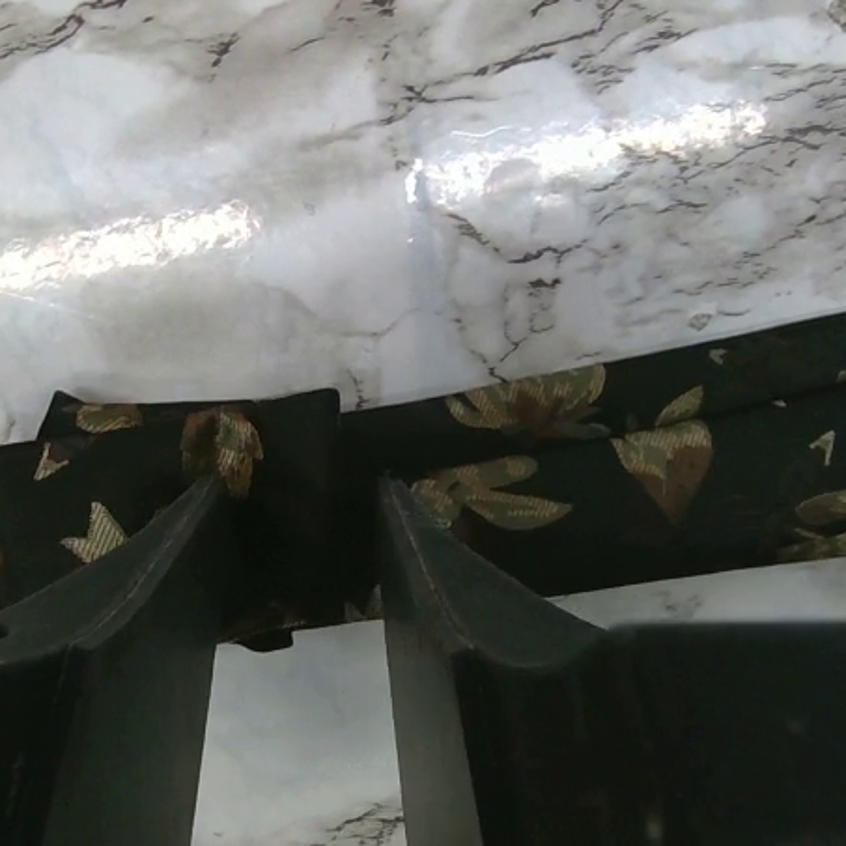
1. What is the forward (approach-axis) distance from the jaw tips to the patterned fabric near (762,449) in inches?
It's 0.5 in.
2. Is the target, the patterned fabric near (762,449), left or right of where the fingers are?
Going by the photo, right.
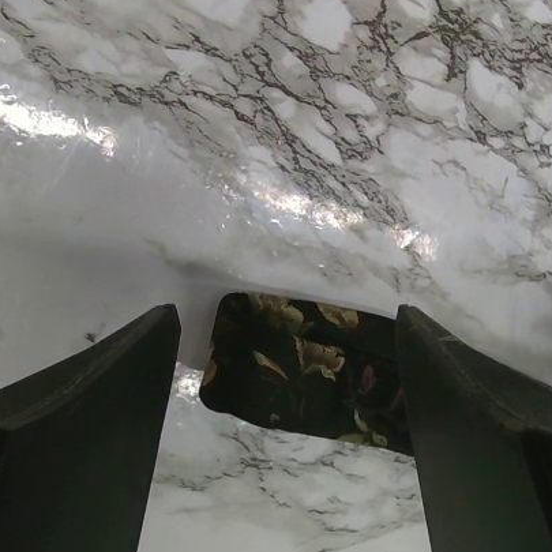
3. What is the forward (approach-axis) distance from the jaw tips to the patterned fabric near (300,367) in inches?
It's 0.7 in.
